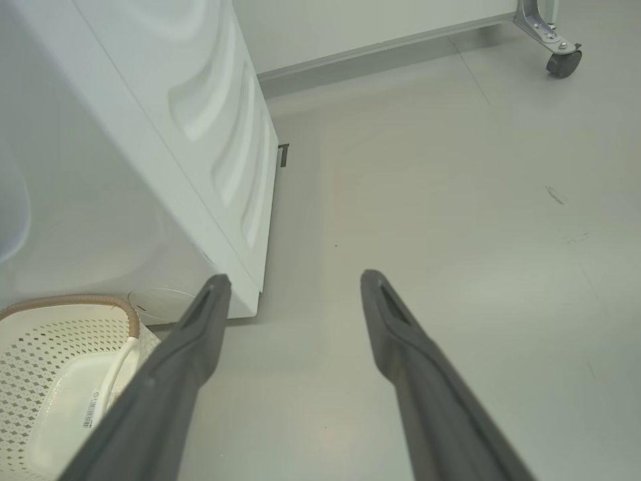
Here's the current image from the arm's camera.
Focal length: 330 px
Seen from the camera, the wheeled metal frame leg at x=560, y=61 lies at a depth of sixty-six centimetres.
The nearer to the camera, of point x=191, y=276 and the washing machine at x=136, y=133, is the washing machine at x=136, y=133.
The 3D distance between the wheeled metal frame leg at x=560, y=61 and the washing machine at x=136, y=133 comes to seventy-nine centimetres.
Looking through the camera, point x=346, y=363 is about forty-four centimetres away.
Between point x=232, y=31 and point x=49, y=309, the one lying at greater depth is point x=232, y=31.
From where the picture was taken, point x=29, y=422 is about forty-three centimetres away.
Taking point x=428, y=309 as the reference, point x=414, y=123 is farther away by twenty-two centimetres.
